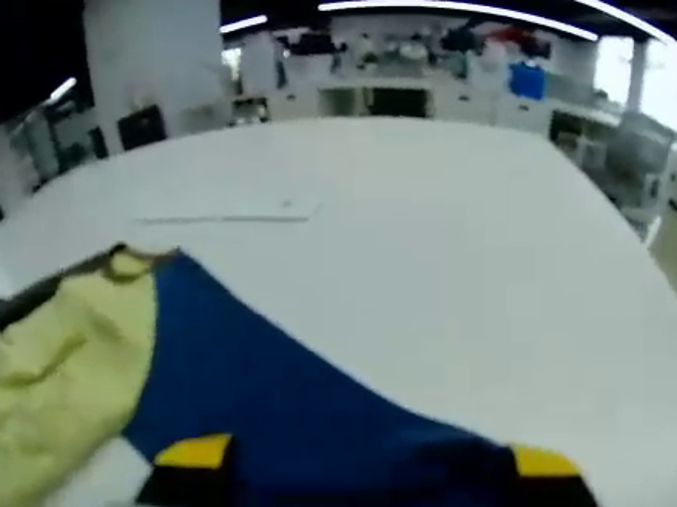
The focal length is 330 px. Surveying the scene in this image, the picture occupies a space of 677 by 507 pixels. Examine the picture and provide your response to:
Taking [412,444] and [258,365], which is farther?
[258,365]

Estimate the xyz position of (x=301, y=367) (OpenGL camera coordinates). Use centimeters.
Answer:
(-2.5, -7.4, -20.2)

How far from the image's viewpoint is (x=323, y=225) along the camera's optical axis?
361 millimetres

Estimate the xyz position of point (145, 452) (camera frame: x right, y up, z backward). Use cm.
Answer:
(-12.7, -12.1, -15.1)

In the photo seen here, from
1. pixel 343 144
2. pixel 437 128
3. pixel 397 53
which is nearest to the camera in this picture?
pixel 343 144

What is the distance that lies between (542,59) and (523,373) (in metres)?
5.372

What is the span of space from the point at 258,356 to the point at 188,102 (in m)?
3.011

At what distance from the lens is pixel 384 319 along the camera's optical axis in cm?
23.4

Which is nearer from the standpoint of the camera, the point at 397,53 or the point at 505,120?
the point at 505,120

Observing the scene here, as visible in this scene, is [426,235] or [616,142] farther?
[616,142]

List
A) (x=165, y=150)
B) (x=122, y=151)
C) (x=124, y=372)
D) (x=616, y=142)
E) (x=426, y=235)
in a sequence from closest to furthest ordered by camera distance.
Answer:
(x=124, y=372)
(x=426, y=235)
(x=165, y=150)
(x=616, y=142)
(x=122, y=151)

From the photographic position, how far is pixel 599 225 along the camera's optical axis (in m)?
0.325

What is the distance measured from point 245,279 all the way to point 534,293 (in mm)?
258

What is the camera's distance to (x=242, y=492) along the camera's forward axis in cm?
13.0

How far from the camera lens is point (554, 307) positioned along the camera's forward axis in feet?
0.728

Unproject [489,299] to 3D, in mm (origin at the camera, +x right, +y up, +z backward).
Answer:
(121, -35, -238)

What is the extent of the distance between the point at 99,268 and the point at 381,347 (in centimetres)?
37.0

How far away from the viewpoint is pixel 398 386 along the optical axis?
0.185 metres

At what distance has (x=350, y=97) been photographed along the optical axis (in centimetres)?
264.6

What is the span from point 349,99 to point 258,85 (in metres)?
0.815

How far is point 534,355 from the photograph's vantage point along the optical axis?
187 mm

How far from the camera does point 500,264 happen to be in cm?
27.5

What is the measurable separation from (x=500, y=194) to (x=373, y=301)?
0.274 meters
